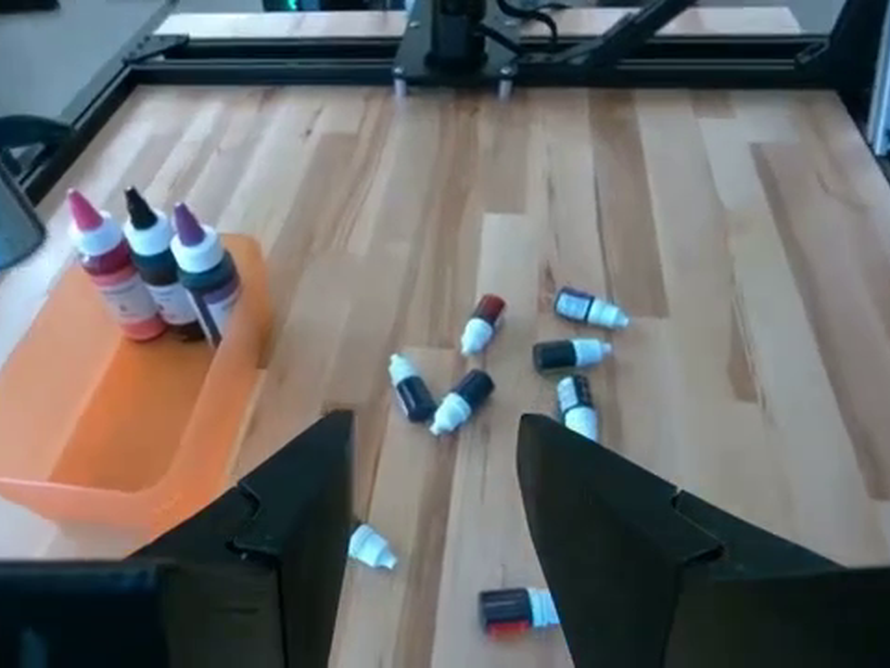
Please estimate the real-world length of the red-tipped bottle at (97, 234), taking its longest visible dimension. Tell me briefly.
I'd guess 10.7 cm.

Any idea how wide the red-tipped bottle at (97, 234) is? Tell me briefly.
Best guess: 2.7 cm.

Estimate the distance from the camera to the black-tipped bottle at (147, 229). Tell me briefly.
Maybe 35.9 cm.

